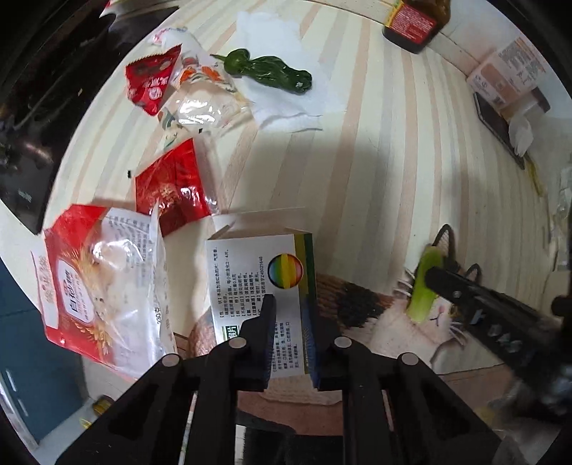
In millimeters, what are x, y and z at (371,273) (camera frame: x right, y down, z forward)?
(80, 29, 197)

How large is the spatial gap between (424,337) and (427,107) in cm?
30.5

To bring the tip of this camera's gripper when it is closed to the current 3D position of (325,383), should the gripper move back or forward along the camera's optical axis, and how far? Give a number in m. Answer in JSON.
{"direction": "back", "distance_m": 0.071}

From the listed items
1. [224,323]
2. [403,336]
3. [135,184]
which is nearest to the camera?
[224,323]

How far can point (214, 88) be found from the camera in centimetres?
17.8

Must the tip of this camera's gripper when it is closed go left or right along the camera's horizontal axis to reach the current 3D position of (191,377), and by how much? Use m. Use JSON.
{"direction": "left", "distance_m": 0.031}

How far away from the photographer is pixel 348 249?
19.6cm

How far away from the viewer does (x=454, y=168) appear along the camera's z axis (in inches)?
8.65

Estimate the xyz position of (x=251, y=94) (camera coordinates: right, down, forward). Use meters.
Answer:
(-0.038, -0.155, 0.189)

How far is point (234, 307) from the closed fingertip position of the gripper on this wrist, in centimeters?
3.4

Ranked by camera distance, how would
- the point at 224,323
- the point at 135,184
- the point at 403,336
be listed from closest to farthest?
1. the point at 224,323
2. the point at 135,184
3. the point at 403,336

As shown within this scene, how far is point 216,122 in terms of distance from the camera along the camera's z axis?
7.14 inches

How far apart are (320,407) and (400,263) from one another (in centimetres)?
17.3

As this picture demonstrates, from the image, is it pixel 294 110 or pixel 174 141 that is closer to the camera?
pixel 174 141

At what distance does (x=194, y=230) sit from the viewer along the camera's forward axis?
179 mm

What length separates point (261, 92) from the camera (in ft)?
0.626

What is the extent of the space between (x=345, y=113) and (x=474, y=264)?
0.256 m

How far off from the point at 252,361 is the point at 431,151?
29.0 centimetres

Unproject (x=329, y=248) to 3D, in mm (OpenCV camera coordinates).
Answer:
(38, 5, 194)

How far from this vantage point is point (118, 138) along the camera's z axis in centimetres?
16.4

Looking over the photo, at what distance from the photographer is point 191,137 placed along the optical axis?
0.572ft

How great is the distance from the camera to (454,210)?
0.216 meters

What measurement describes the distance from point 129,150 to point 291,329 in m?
0.226

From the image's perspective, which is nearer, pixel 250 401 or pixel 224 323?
pixel 224 323

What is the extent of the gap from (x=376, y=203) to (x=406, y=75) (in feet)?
0.755

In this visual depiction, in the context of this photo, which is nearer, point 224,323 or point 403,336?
point 224,323

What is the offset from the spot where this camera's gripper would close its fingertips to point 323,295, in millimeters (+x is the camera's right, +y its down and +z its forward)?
(32, 12, 57)
